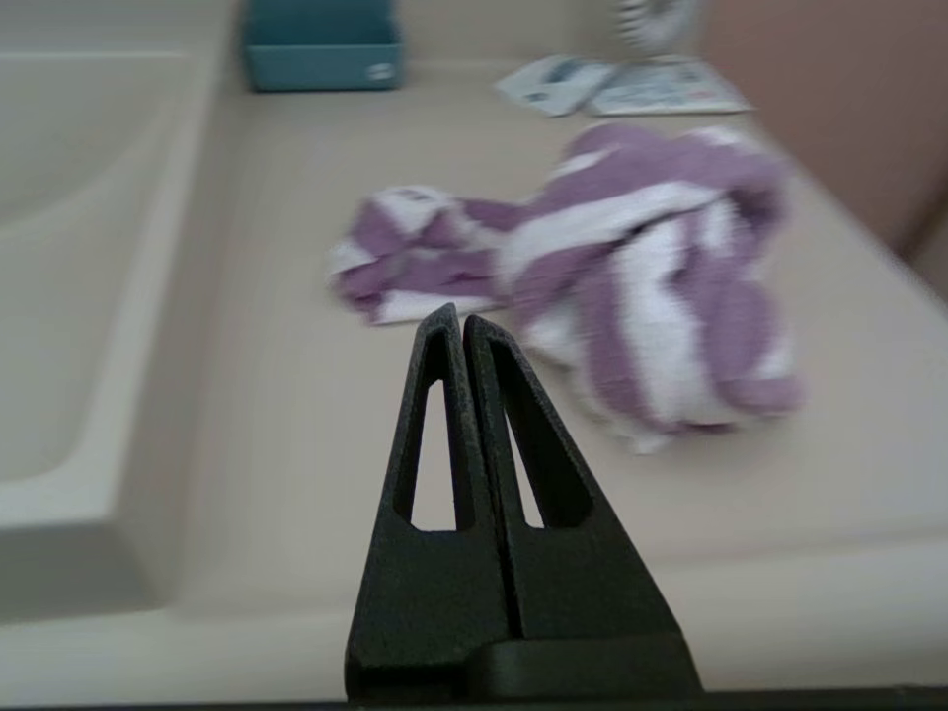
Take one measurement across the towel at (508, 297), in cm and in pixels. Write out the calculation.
Actual size ≈ 18.2 cm
Endpoints: (354, 311), (759, 276)
Size in the image = sqrt((759 - 354)^2 + (311 - 276)^2) = 407 px
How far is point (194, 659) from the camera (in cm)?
20.2
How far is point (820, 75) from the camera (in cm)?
55.1
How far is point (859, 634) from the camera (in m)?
0.216
